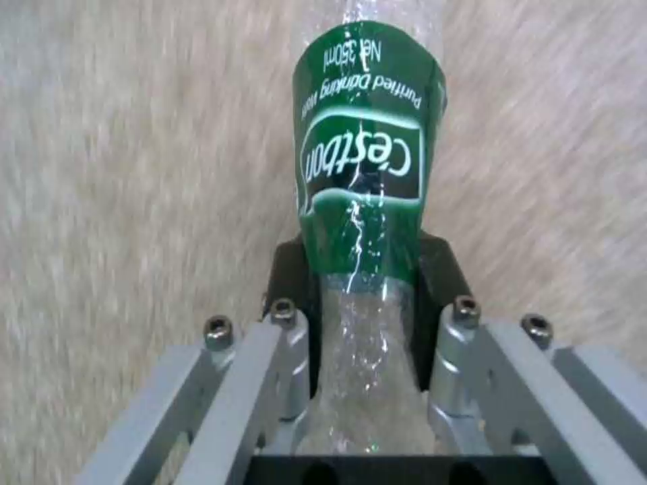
Between the spot at pixel x=577, y=51 and the spot at pixel x=105, y=192, which is further from where the shot was taken?
[1] the spot at pixel x=105, y=192
[2] the spot at pixel x=577, y=51
Answer: [2]
depth check: the spot at pixel x=454, y=95 vs the spot at pixel x=115, y=406, which is farther
[1] the spot at pixel x=115, y=406
[2] the spot at pixel x=454, y=95
Answer: [2]
From this vantage point, how far off is the spot at pixel x=96, y=222?
[1] 308 mm
[2] 42 mm
[3] 158 mm
[4] 82 mm
Answer: [3]
How far back from the lens is the spot at pixel x=71, y=436?
[1] 86 mm
[2] 139 mm
[3] 33 mm
[4] 53 mm
Answer: [2]
Report the depth value at the spot at pixel x=203, y=219.
[1] 162 mm
[2] 298 mm
[3] 550 mm
[4] 88 mm
Answer: [1]
what's the real distance the spot at pixel x=96, y=222 to the spot at pixel x=577, y=51
[1] 277 mm
[2] 430 mm
[3] 178 mm
Answer: [1]
